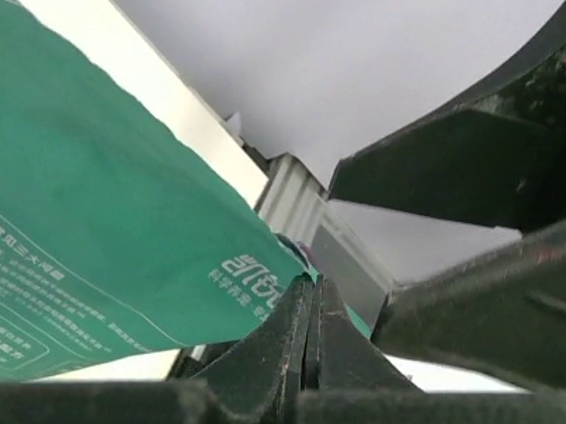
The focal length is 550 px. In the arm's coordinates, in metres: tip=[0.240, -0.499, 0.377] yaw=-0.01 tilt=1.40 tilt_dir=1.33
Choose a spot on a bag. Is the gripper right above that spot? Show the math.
Bag: pixel (40, 226)
Going straight down, the gripper lands at: (181, 320)
Error right in the picture ≈ -0.047 m
Error up in the picture ≈ 0.021 m
Picture right, in the arm's axes = (cos(yaw), sin(yaw)) = (cos(-0.01), sin(-0.01)) = (1.000, -0.010)
Picture up, in the arm's axes = (-sin(yaw), cos(yaw)) = (0.010, 1.000)
Move = error right * picture right + error up * picture up = -0.047 * (1.000, -0.010) + 0.021 * (0.010, 1.000) = (-0.047, 0.021) m
Goal = tip + move = (0.240, -0.499) + (-0.047, 0.021) = (0.193, -0.478) m
Length of the move = sqrt((-0.047)^2 + 0.021^2) = 0.051 m
Lined up (within 0.02 m)? 0.051 >= 0.02, so no
